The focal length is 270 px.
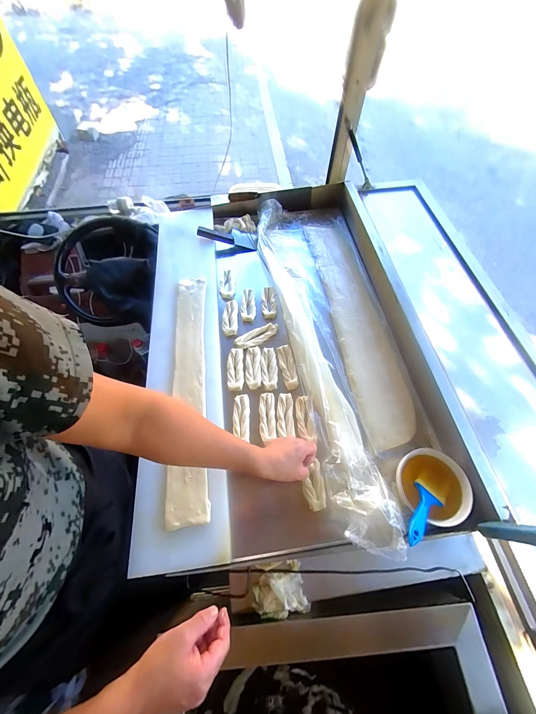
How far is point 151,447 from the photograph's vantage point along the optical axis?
14.04 inches

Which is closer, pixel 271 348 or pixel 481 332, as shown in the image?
pixel 271 348

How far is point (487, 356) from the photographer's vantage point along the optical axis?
6.483 ft

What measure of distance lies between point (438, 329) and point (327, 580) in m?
2.397

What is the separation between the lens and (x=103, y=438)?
31.5 centimetres

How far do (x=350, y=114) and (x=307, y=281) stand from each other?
1.933 ft

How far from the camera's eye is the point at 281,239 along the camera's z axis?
2.950 feet

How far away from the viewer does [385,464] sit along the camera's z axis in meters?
0.565

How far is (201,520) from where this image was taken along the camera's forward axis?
49.4cm

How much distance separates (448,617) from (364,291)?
69.0 centimetres

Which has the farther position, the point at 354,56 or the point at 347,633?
the point at 354,56

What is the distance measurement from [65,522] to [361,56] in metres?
1.214

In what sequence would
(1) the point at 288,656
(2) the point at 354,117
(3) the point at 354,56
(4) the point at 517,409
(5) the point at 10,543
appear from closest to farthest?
(5) the point at 10,543 < (1) the point at 288,656 < (3) the point at 354,56 < (2) the point at 354,117 < (4) the point at 517,409

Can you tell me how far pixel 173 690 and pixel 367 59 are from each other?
1.353m

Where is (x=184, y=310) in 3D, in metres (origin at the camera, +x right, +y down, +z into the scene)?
(-0.226, -0.125, 0.729)

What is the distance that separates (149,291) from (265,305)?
42.6 cm

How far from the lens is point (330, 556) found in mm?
527

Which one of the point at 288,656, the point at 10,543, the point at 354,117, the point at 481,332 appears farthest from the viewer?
the point at 481,332

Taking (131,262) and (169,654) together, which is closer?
(169,654)

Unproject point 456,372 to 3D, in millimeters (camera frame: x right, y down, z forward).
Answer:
(1447, 118, 2068)

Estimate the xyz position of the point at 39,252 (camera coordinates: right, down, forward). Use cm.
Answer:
(-95.7, -43.6, 112.6)

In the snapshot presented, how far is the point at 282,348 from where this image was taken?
0.684 metres

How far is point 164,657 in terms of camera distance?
32.4cm
